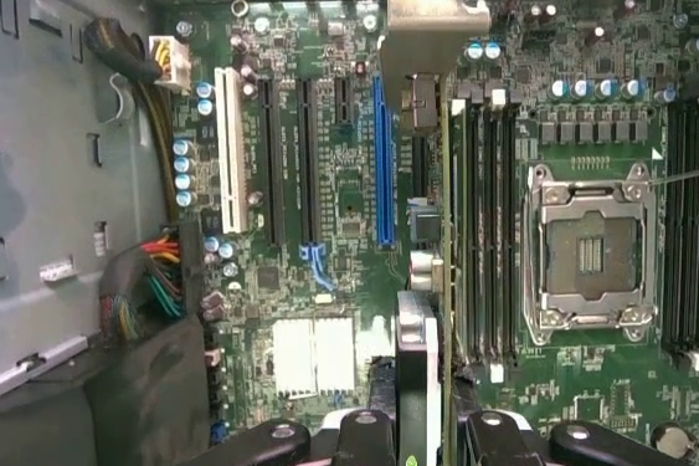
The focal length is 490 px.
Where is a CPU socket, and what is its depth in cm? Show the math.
Location: (589, 231)
Edges: (588, 182), (590, 329)
Span in the image = √((590 - 588)² + (329 - 182)²) = 147 px
Real span ≈ 8.3 cm
Depth = focal length × real span / span in the image = 490 × 8.3 / 147 = 27.7 cm
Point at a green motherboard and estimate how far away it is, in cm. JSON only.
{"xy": [307, 275], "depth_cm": 27.5}
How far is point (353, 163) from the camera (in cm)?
27.0
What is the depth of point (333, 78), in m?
0.261
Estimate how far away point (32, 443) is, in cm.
14.7
